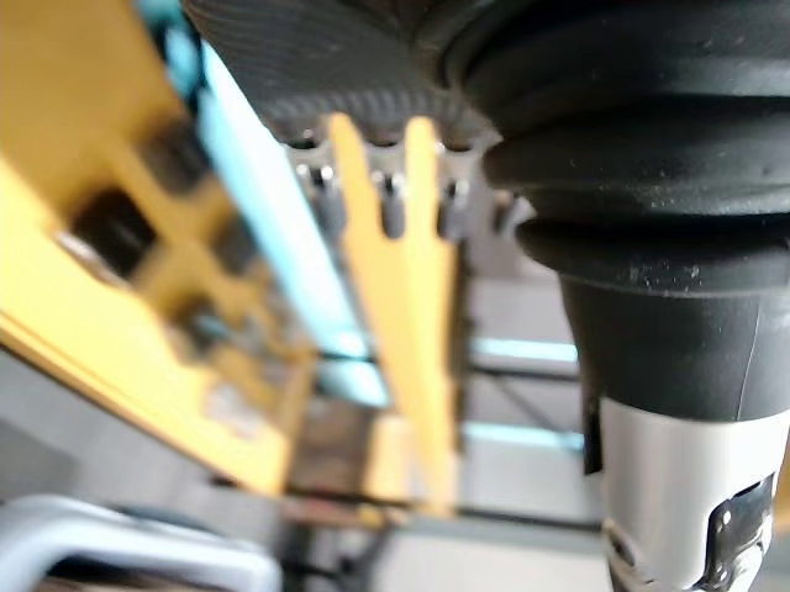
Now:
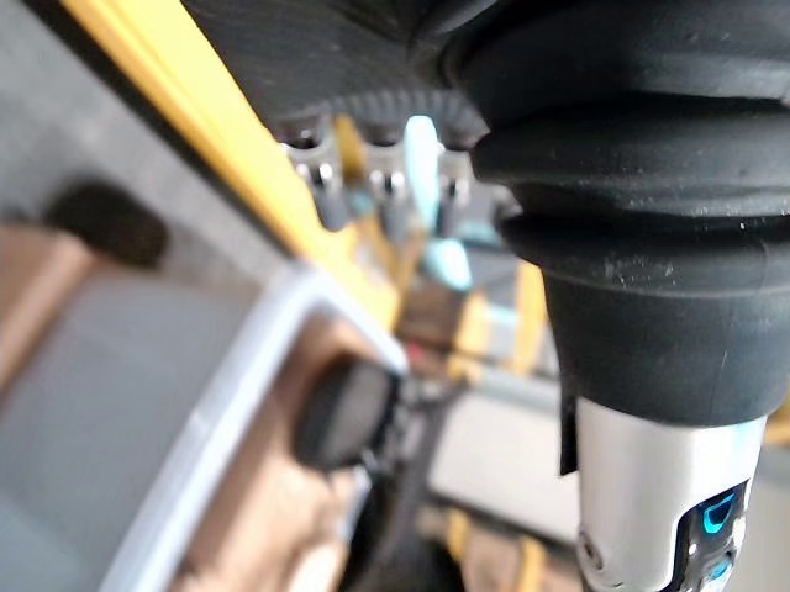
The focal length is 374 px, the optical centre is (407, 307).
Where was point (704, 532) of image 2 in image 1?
on the gripper
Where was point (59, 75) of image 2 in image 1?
out of view
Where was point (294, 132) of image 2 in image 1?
on the gripper
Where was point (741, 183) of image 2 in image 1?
on the gripper
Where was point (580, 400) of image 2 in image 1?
on the gripper
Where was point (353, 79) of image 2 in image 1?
on the gripper
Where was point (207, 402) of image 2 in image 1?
out of view
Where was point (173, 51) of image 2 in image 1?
out of view
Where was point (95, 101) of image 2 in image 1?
out of view
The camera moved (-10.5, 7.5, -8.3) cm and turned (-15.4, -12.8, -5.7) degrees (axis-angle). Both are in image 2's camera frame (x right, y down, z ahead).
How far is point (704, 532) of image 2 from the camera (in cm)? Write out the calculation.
Match in image 1: it moves with the camera, so can't triangulate
Depth ~ 6.6 cm
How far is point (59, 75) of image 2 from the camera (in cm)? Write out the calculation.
Match in image 1: out of view, so can't triangulate
Depth ~ 53.4 cm
